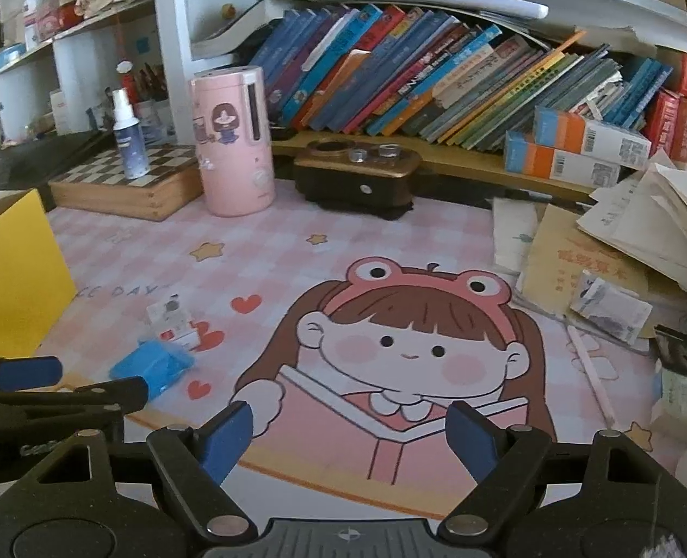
Question: Find the depth of the packet near column 152, row 366. Roughly is fine.
Answer: 24 centimeters.

Question: Is it the surface at column 387, row 210 or the surface at column 254, row 344 that's closer to the camera?
Answer: The surface at column 254, row 344.

Question: how much further back is the surface at column 253, row 98 compared to the surface at column 33, row 434
Roughly is fine.
Answer: 28 centimeters.

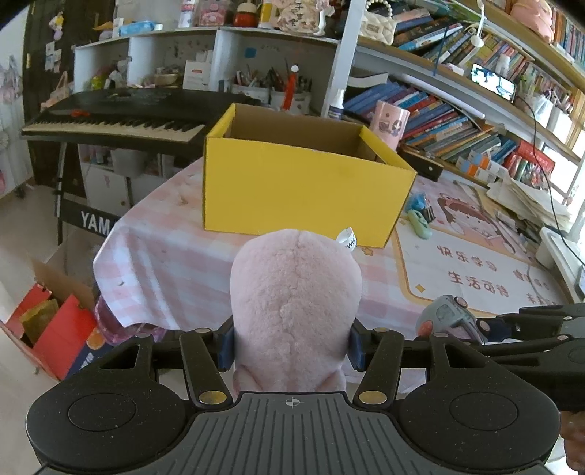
Question: Find the depth of the keyboard near column 110, row 117. Roughly is fine.
Answer: 60 centimeters.

Question: Is it the pink plush toy near column 294, row 311 or the open yellow cardboard box near column 304, row 190 that's closer to the camera?
Answer: The pink plush toy.

Question: how much further back is the surface at column 331, row 200 compared to the surface at column 222, row 387
Roughly is fine.
Answer: 24 centimeters.

